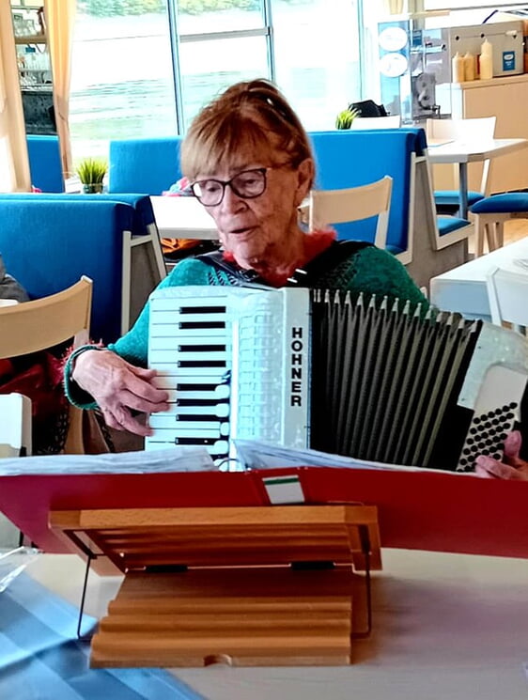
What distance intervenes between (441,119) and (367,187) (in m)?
2.99

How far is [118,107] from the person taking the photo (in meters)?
6.19

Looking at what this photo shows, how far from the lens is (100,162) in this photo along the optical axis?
4926 millimetres

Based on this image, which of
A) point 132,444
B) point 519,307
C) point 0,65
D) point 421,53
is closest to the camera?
point 519,307

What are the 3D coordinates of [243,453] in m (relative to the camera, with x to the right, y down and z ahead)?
(-0.02, 0.10, 0.93)

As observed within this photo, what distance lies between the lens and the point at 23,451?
1386mm

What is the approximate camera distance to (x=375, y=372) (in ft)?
4.20

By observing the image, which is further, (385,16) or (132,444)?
(385,16)

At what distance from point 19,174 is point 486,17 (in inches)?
179

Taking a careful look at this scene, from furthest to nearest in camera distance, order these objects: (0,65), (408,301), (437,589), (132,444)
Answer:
1. (0,65)
2. (132,444)
3. (408,301)
4. (437,589)

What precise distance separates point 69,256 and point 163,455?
7.85 feet

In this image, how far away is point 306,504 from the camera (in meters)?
0.90

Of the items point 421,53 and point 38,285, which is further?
point 421,53

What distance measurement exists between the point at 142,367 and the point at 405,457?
0.47 metres

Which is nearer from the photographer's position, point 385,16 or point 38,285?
point 38,285

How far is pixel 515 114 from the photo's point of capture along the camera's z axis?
727 cm

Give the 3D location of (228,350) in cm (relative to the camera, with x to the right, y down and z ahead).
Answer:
(-5, 0, 131)

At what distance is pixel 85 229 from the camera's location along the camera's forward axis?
3174 millimetres

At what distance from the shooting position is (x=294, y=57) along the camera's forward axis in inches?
289

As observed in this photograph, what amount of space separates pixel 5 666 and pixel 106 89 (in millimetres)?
5479

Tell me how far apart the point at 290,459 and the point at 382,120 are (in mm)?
5212

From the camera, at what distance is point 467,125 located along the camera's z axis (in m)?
5.75

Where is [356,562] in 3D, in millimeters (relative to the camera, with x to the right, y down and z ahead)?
(97, 223, 1061)
